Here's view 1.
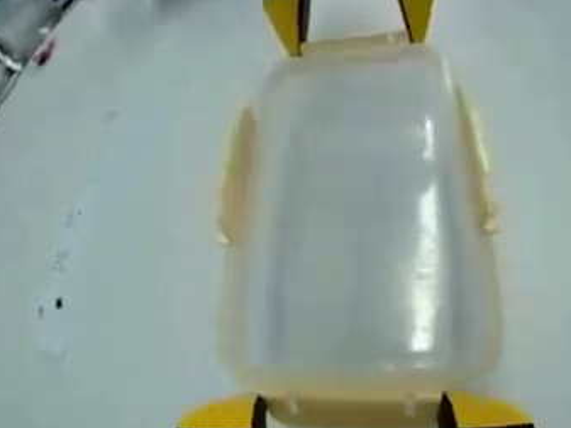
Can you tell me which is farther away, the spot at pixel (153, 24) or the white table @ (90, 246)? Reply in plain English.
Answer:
As for the spot at pixel (153, 24) and the white table @ (90, 246), the farther away is the spot at pixel (153, 24).
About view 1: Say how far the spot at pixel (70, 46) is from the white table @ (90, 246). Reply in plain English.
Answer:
The direct distance between the spot at pixel (70, 46) and the white table @ (90, 246) works out to 561 mm.
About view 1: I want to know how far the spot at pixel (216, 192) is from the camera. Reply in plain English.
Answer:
The range from the camera to the spot at pixel (216, 192) is 261 mm.
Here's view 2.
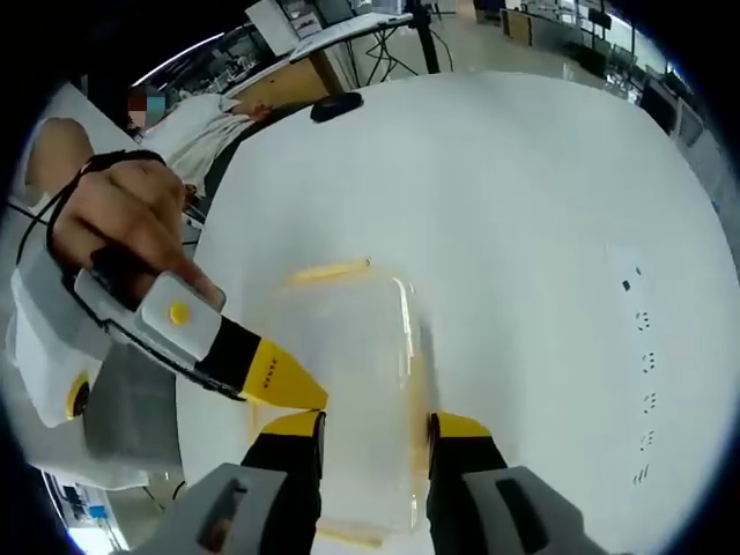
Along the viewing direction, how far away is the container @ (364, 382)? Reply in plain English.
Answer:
Looking through the camera, the container @ (364, 382) is about 195 mm away.
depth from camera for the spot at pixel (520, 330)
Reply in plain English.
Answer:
The scene depth at the spot at pixel (520, 330) is 170 mm.
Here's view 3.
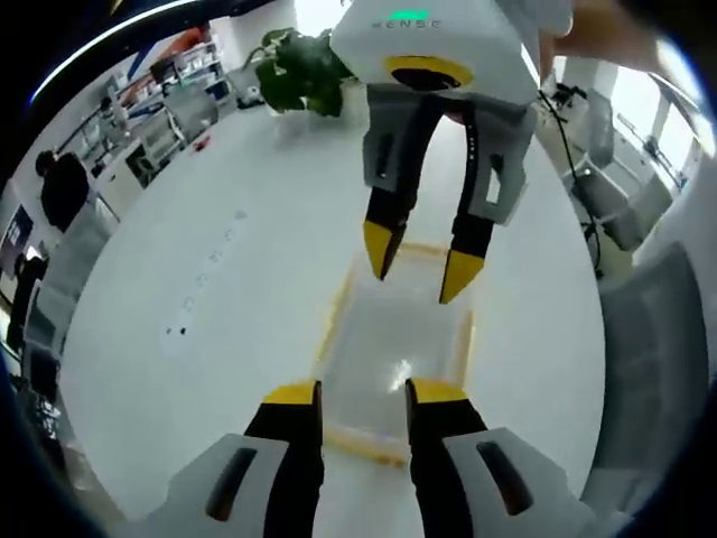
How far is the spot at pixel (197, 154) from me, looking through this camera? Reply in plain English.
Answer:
The distance between the lens and the spot at pixel (197, 154) is 561 mm.
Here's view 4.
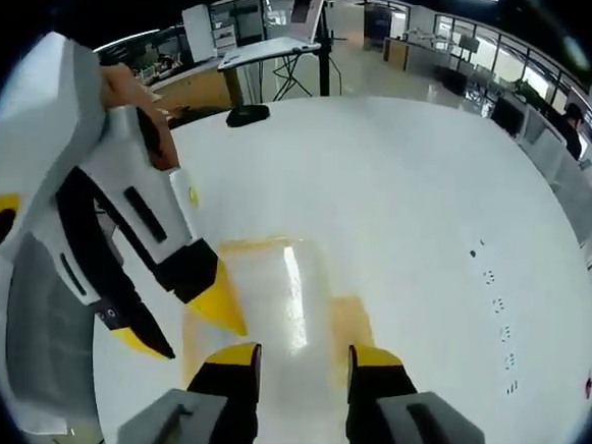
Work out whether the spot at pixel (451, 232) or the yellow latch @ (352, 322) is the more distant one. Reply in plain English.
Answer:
Between the spot at pixel (451, 232) and the yellow latch @ (352, 322), the object deeper in the scene is the spot at pixel (451, 232).
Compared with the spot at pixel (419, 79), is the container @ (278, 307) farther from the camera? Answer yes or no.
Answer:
No.
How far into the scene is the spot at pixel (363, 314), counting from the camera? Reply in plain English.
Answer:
The scene depth at the spot at pixel (363, 314) is 200 mm.
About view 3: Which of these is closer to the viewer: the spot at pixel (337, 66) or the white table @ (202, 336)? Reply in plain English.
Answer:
Of the spot at pixel (337, 66) and the white table @ (202, 336), nearest the camera position is the white table @ (202, 336).
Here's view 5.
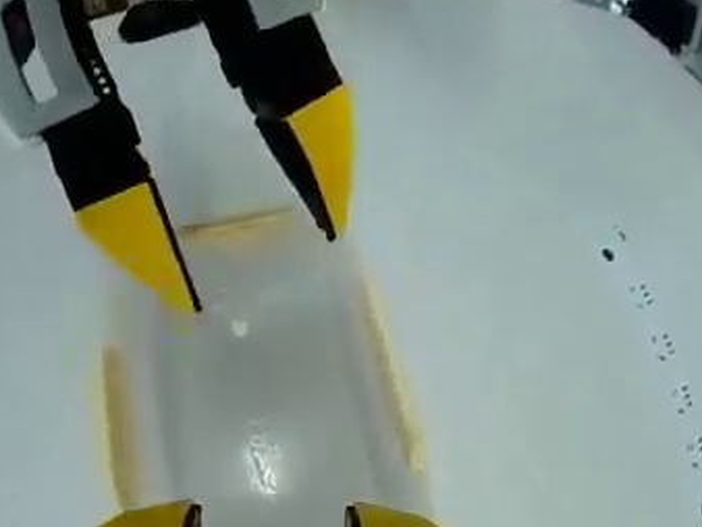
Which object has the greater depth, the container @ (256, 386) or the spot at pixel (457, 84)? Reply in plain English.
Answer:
Of the pair the container @ (256, 386) and the spot at pixel (457, 84), the one farther out is the spot at pixel (457, 84).
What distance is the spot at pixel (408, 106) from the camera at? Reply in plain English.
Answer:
The spot at pixel (408, 106) is at a depth of 367 mm.
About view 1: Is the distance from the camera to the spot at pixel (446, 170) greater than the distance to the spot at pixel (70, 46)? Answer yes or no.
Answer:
No.
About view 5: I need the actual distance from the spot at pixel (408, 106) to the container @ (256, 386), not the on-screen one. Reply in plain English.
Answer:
The Euclidean distance from the spot at pixel (408, 106) to the container @ (256, 386) measures 269 mm.
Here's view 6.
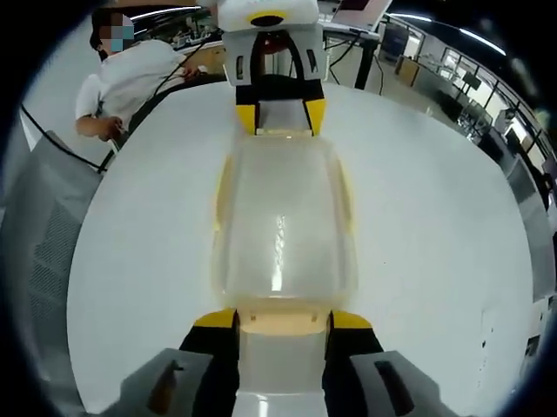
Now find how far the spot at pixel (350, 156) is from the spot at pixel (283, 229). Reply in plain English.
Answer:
Taking depth into account, the spot at pixel (283, 229) and the spot at pixel (350, 156) are 122 mm apart.
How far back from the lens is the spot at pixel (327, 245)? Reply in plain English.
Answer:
The estimated depth of the spot at pixel (327, 245) from the camera is 143 mm.
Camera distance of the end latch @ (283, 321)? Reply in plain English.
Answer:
The estimated depth of the end latch @ (283, 321) from the camera is 111 mm.
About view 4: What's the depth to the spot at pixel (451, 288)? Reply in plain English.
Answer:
Seen from the camera, the spot at pixel (451, 288) lies at a depth of 201 mm.
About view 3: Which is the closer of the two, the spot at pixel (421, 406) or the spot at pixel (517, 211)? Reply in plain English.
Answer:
The nearer to the camera, of the spot at pixel (421, 406) and the spot at pixel (517, 211), is the spot at pixel (421, 406).
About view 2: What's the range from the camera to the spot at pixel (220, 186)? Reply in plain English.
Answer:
Seen from the camera, the spot at pixel (220, 186) lies at a depth of 403 mm.
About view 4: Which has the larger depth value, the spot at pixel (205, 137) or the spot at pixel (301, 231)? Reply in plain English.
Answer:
Between the spot at pixel (205, 137) and the spot at pixel (301, 231), the one lying at greater depth is the spot at pixel (205, 137).
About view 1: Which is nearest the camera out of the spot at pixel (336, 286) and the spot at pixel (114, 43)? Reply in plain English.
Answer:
Of the spot at pixel (336, 286) and the spot at pixel (114, 43), nearest the camera position is the spot at pixel (336, 286).
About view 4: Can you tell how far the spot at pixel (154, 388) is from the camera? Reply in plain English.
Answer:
From where the picture was taken, the spot at pixel (154, 388) is about 154 mm away.
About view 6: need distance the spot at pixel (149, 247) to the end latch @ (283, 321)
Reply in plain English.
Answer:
In the real scene, the spot at pixel (149, 247) and the end latch @ (283, 321) are separated by 137 mm, point to point.
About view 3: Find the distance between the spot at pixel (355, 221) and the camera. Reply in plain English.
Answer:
The distance from the camera to the spot at pixel (355, 221) comes out to 326 mm.
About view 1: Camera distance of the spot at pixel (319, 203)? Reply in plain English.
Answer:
The camera is separated from the spot at pixel (319, 203) by 201 mm.
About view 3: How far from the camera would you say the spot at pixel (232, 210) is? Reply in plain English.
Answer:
Judging by eye, the spot at pixel (232, 210) is 368 mm from the camera.
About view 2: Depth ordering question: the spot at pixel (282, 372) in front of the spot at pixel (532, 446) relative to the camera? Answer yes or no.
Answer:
Yes.
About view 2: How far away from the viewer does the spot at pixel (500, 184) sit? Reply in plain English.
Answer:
Seen from the camera, the spot at pixel (500, 184) lies at a depth of 215 mm.
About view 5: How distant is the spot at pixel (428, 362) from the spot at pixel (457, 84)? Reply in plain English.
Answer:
Measured in 3D, the distance from the spot at pixel (457, 84) to the spot at pixel (428, 362) is 285 mm.
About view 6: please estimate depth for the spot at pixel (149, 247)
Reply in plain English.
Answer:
Judging by eye, the spot at pixel (149, 247) is 143 mm from the camera.
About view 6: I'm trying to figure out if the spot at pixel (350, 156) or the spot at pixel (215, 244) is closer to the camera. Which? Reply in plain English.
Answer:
Of the spot at pixel (350, 156) and the spot at pixel (215, 244), nearest the camera position is the spot at pixel (215, 244).
